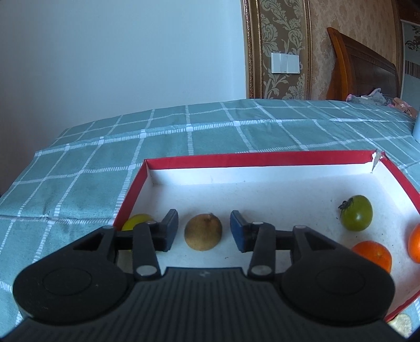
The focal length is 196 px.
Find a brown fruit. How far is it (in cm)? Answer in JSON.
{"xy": [204, 231], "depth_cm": 14.2}
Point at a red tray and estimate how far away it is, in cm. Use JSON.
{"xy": [262, 159], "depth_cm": 21.0}
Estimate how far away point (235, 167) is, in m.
0.213
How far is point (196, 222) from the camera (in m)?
0.145
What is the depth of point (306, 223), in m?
0.160
